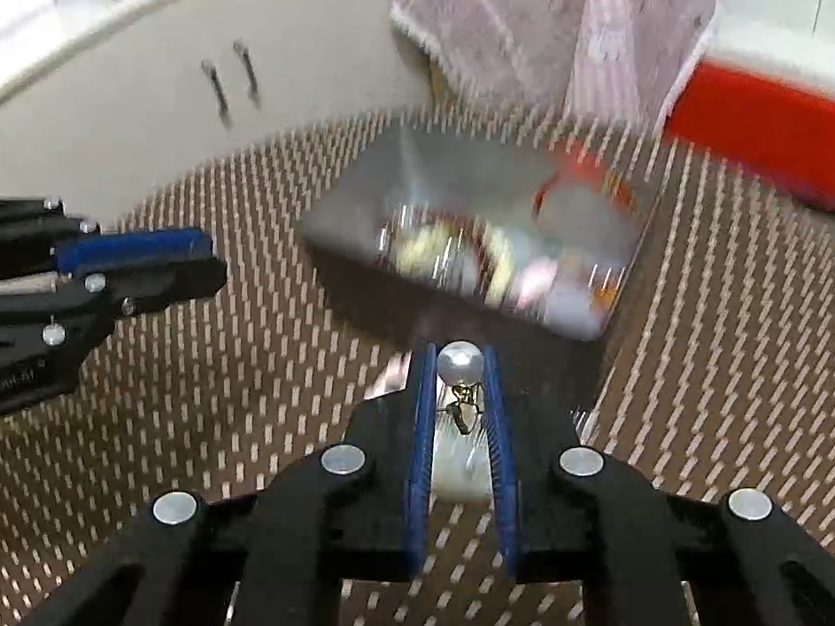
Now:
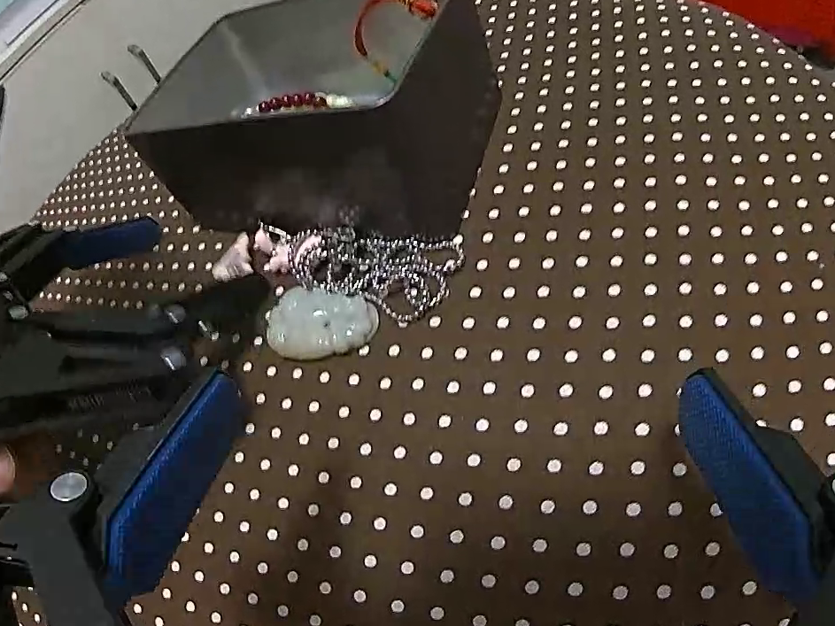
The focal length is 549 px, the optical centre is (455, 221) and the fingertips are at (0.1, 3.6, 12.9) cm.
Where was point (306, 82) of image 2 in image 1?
[464, 199]
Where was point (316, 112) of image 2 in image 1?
[518, 313]
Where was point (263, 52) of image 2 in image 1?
[432, 164]
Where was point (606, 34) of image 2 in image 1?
[725, 220]
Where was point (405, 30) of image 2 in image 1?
[585, 198]
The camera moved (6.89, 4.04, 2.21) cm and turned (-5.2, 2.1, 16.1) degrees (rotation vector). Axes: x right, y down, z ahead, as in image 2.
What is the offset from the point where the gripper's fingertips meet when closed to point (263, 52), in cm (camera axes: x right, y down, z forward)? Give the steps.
Same point in image 1: (432, 164)
Lens distortion: too large to triangulate
Depth ≈ 27.0 cm
Right of the camera ≈ -10.2 cm
Down from the camera ≈ -9.0 cm
From the fingertips = (right, down, depth) − fingertips = (-10.2, -9.0, 27.0) − (0.1, 3.6, 12.9) = (-10.3, -12.6, 14.1) cm
If I closed now, would that point be between the fingertips? no
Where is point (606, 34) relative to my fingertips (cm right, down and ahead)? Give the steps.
Same point in image 1: (725, 220)
Lens distortion: too large to triangulate
Depth ≈ 26.5 cm
Right of the camera ≈ 7.8 cm
Down from the camera ≈ -9.7 cm
From the fingertips = (right, down, depth) − fingertips = (7.8, -9.7, 26.5) − (0.1, 3.6, 12.9) = (7.7, -13.3, 13.6) cm
If I closed now, would that point be between the fingertips? no
